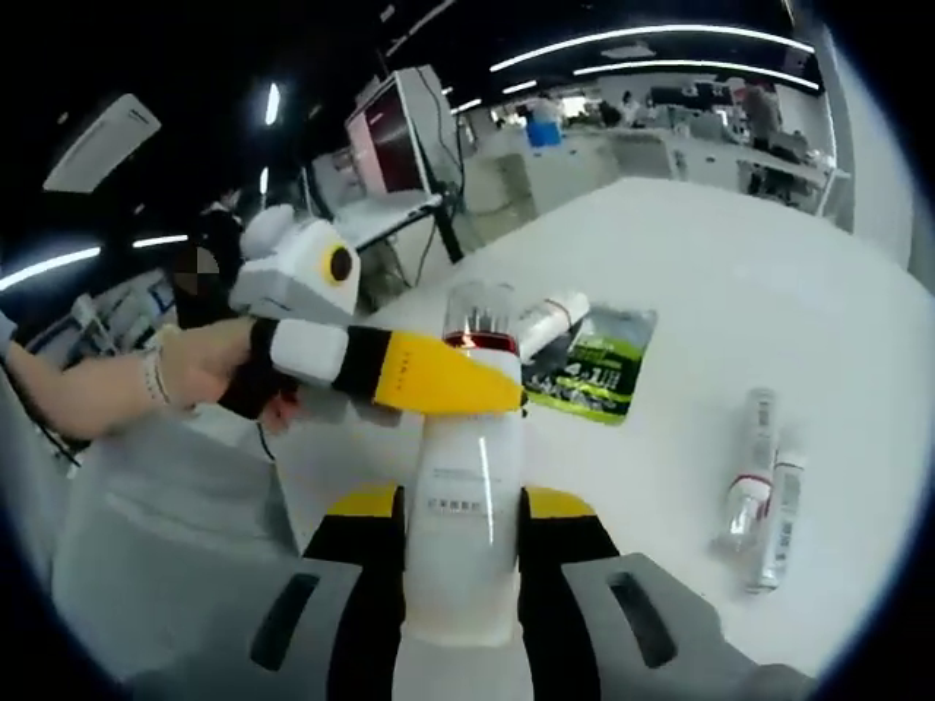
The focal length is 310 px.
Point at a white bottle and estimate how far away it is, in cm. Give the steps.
Location: (547, 320)
Opposite edges: (536, 305), (559, 336)
Apparent size = √((559 - 536)² + (336 - 305)²) = 39 px
Actual size ≈ 4.1 cm
Depth = focal length × actual size / apparent size = 310 × 4.1 / 39 = 32.6 cm
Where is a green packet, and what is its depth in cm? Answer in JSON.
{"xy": [586, 373], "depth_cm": 26.8}
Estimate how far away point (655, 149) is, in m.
1.228
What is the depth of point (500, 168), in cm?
291.9
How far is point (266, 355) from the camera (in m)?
0.123
